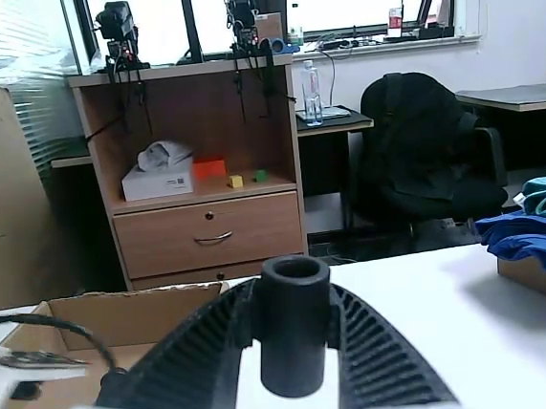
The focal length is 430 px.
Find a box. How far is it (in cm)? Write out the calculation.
Pixel: (168, 182)
Edges: (123, 185), (191, 174)
Size in pixels = √((191 - 123)² + (185 - 174)²) = 69 px
Actual size ≈ 15.3 cm
Depth = focal length × actual size / size in pixels = 430 × 15.3 / 69 = 95.3 cm
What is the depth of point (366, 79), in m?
1.570
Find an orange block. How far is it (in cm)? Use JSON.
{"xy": [205, 167], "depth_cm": 110.6}
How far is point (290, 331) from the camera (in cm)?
12.2
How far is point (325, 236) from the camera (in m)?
1.616
